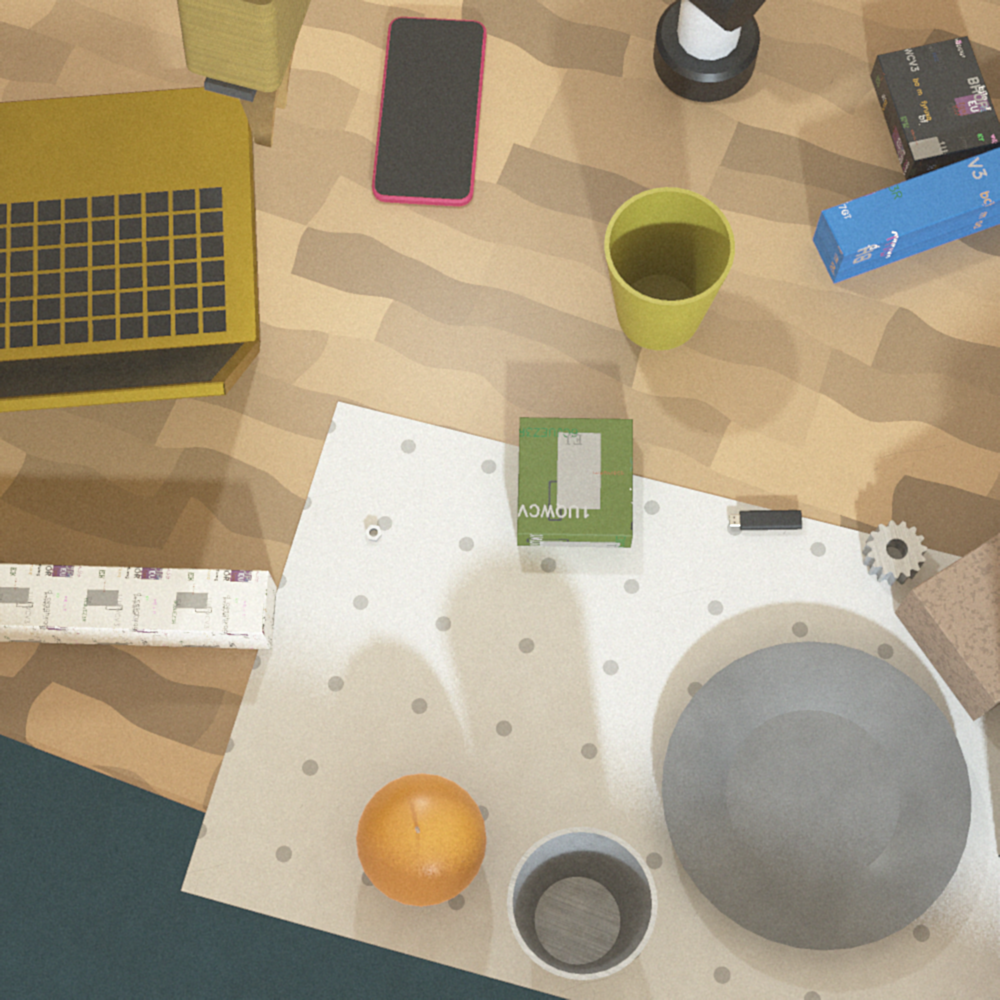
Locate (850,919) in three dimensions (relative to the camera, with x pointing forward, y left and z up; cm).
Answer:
(109.0, -21.4, -25.7)

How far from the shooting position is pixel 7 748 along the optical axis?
1.760 meters

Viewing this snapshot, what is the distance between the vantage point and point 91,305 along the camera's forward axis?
48.50 inches

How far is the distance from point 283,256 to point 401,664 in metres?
0.307

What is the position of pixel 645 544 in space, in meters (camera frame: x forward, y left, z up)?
(1.182, -0.096, -0.030)

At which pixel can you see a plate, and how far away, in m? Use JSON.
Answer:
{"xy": [816, 795], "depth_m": 1.124}

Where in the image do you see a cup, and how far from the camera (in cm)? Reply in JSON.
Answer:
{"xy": [582, 903], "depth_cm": 110.6}

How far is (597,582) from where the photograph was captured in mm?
1175

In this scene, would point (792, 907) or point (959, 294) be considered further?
point (959, 294)

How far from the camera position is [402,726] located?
1.147 metres

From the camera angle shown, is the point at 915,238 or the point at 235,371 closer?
the point at 235,371

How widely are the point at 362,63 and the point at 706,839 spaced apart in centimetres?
60.9

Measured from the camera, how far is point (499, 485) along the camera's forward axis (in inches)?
47.13

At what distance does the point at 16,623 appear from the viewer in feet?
3.704

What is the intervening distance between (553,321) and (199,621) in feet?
1.055

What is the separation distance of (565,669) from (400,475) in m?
0.173

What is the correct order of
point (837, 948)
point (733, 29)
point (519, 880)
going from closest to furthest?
point (519, 880), point (837, 948), point (733, 29)

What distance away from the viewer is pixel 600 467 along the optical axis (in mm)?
1171

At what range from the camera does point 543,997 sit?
167.7 centimetres
